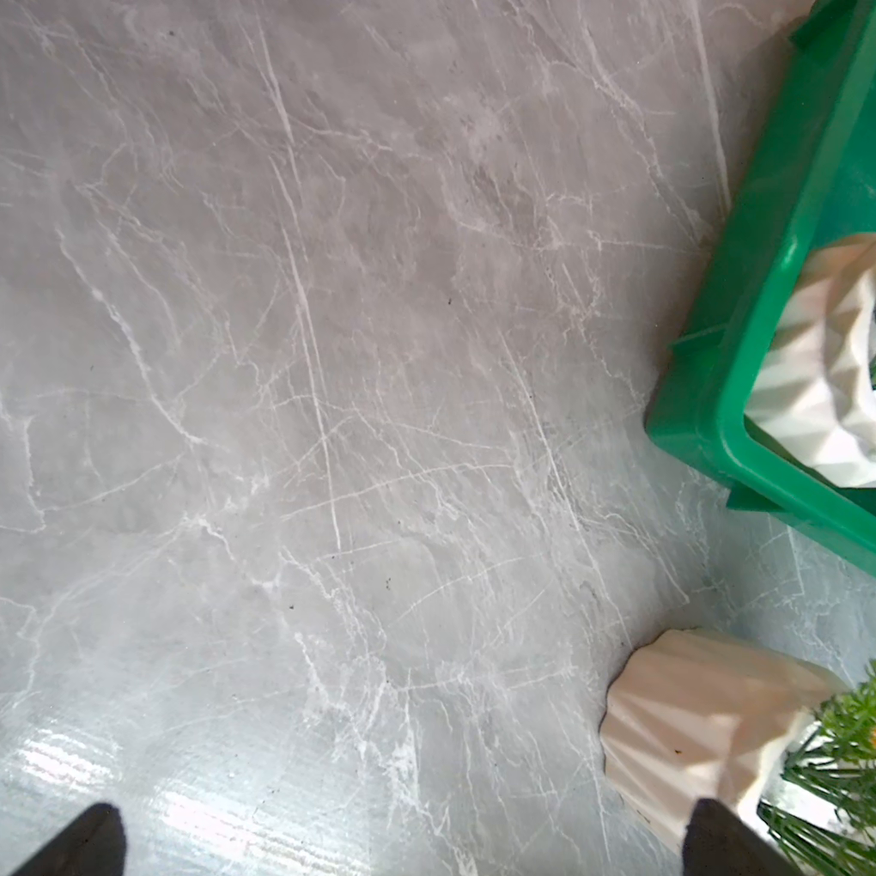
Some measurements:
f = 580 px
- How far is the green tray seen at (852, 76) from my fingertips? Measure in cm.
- 28.4 cm.
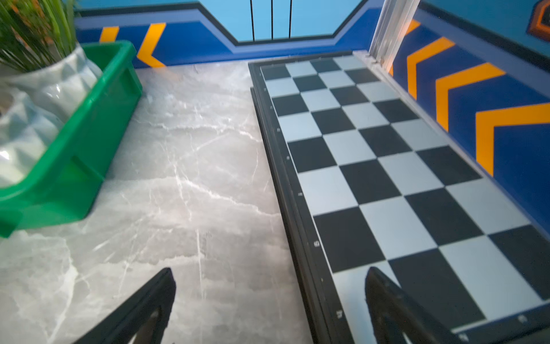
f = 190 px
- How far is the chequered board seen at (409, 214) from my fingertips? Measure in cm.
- 10.8 cm.
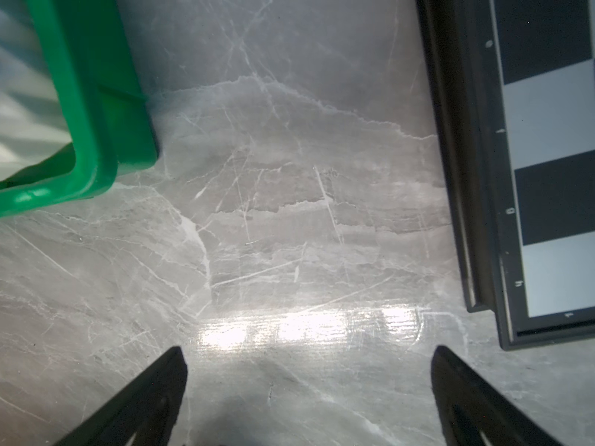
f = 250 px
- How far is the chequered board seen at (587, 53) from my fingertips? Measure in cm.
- 16.5 cm.
